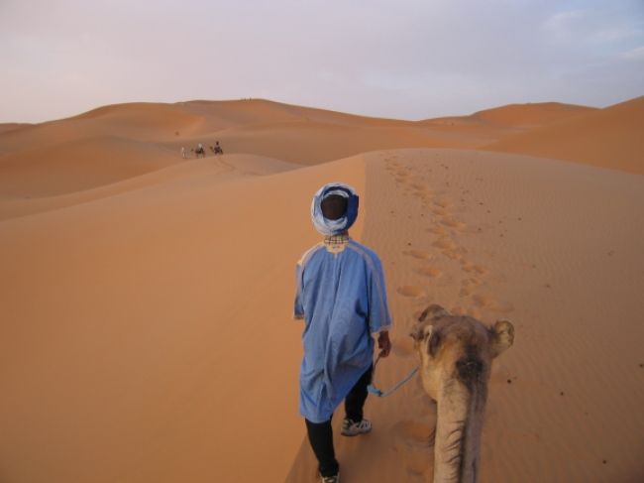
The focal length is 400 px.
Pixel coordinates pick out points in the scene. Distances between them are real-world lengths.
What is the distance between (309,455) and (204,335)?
1989 mm

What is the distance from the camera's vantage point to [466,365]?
4.03 feet

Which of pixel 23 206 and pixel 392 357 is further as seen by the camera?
pixel 23 206

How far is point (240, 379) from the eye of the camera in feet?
10.7

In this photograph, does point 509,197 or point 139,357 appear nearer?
point 139,357

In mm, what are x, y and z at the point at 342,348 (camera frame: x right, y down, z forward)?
(102, 535, 1983)

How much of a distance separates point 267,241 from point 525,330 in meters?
3.45

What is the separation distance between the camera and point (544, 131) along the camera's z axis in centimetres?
2189

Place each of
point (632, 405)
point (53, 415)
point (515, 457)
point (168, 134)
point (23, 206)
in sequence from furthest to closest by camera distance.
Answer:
point (168, 134), point (23, 206), point (53, 415), point (632, 405), point (515, 457)

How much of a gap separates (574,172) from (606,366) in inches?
288

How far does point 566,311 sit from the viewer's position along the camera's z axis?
400 centimetres

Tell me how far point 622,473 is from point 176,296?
4561 mm

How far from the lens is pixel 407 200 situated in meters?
6.31

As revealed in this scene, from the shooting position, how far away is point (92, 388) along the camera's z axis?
3.73 metres

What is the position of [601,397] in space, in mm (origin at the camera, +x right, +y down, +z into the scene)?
(2136, 1187, 3027)

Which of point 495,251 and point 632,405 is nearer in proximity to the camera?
point 632,405

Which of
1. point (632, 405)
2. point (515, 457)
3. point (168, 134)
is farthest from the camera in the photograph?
point (168, 134)

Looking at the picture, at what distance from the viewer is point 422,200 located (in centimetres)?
645

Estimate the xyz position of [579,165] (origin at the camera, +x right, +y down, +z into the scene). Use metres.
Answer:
(6.79, -2.02, 10.48)

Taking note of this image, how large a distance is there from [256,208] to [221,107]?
64.2 meters

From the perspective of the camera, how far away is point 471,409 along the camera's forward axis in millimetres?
1199

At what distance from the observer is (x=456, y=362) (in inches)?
48.9

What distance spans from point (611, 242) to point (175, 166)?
677 inches
